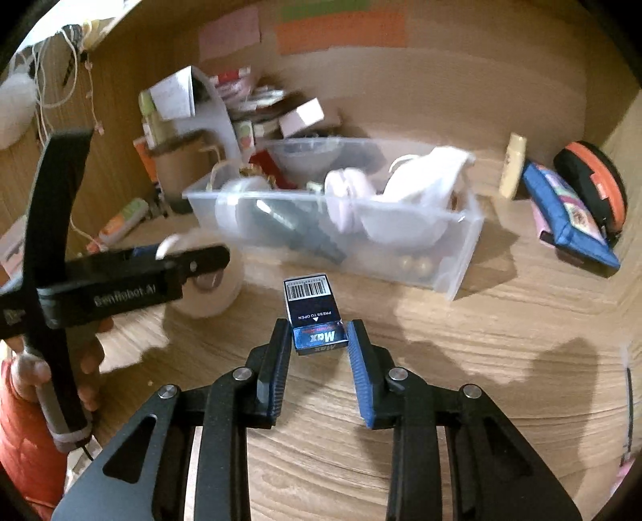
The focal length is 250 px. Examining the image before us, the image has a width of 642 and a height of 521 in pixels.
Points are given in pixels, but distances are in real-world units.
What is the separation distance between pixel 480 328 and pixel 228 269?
8.00 inches

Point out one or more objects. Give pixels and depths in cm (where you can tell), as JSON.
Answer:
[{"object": "bin", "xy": [453, 276], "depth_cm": 16.8}, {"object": "blue pouch", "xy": [570, 217]}, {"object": "orange-black case", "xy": [594, 188]}, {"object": "small dark blue box", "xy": [311, 304], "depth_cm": 13.5}, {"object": "jar", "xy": [212, 297], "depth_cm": 17.7}]

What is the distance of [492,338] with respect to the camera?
0.481ft

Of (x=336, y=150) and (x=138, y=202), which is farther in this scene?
(x=138, y=202)

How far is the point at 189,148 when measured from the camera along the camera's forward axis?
28.4 centimetres

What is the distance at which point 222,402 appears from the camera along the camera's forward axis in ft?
0.200

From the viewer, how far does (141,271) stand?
0.097 m

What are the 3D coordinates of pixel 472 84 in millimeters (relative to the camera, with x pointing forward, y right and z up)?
(236, 228, 266)

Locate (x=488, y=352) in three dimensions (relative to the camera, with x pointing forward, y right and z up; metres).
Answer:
(0.139, 0.123, -0.063)

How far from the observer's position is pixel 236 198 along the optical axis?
19.3 cm

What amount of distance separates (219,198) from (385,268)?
153 millimetres

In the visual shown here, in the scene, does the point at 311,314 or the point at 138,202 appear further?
the point at 138,202

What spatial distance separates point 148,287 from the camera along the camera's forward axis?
0.100 meters

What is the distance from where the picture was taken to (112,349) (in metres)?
0.167

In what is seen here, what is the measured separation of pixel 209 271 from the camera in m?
0.160

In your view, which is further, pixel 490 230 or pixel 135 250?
pixel 490 230

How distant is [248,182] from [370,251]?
133 millimetres

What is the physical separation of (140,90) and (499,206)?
66.6 cm
